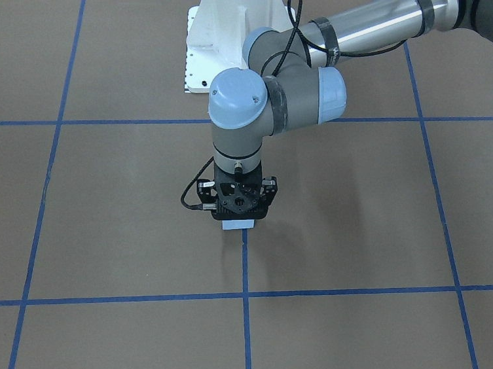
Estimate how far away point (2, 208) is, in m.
0.88
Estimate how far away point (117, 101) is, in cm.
100.5
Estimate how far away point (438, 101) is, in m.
1.05
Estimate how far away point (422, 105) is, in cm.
103.9
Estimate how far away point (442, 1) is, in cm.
74.2
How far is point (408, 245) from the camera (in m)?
0.89
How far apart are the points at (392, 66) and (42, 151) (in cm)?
80.7
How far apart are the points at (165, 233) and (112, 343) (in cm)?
22.5
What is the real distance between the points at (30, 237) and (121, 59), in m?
0.47
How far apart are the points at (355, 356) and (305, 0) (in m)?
0.87
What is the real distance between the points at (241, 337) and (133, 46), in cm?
74.0
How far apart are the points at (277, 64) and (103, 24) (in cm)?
65.5
